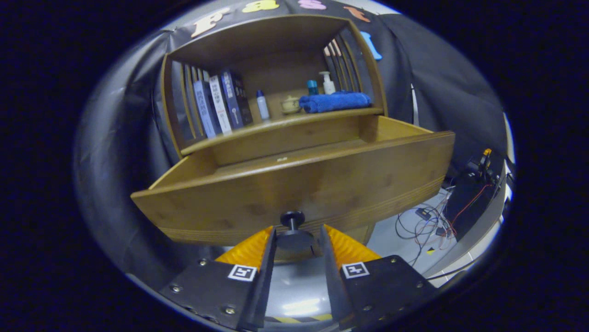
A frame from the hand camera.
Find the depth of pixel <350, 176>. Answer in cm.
approx. 14 centimeters
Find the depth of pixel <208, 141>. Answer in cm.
approx. 32 centimeters
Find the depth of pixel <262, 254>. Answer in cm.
approx. 9 centimeters
